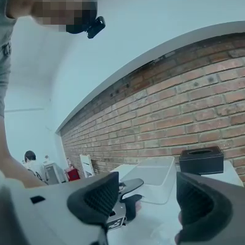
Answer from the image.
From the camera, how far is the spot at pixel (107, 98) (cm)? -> about 86.4cm
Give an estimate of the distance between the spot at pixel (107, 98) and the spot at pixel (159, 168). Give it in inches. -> about 28.5in
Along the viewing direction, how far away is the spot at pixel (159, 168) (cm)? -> about 36.1cm
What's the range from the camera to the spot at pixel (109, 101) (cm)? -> about 84.4cm
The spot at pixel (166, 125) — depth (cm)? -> about 50.2cm
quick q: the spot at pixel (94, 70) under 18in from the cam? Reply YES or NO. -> NO
